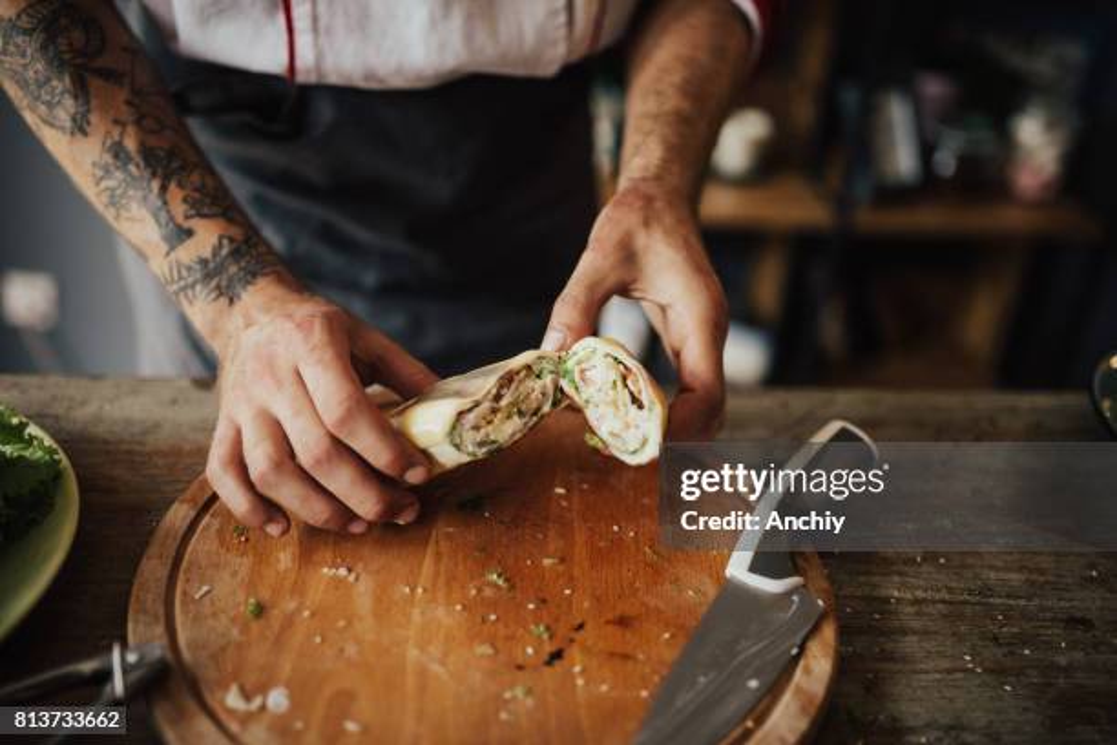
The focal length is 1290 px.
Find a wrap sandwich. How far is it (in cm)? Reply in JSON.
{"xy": [532, 398], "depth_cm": 83.1}
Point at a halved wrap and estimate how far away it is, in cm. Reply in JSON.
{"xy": [480, 409], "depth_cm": 80.7}
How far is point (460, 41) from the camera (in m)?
0.896
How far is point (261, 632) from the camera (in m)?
0.728
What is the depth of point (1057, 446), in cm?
90.6
